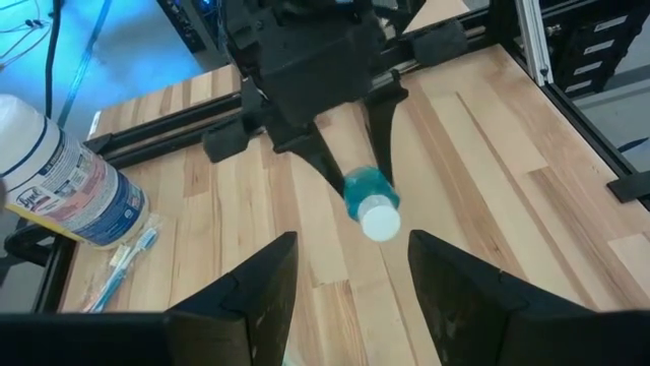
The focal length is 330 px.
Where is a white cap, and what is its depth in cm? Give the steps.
Location: (380, 220)
Opposite edges: (371, 195), (387, 240)
Span in pixels = √((387 - 371)² + (240 - 195)²) = 48 px
Actual span ≈ 2.8 cm
Distance from the camera = focal length · actual span / span in pixels = 330 · 2.8 / 48 = 19.2 cm
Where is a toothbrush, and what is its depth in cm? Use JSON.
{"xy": [147, 239], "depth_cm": 47.1}
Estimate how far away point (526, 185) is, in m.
0.38
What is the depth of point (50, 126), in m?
0.37
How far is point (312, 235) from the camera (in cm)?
41.6
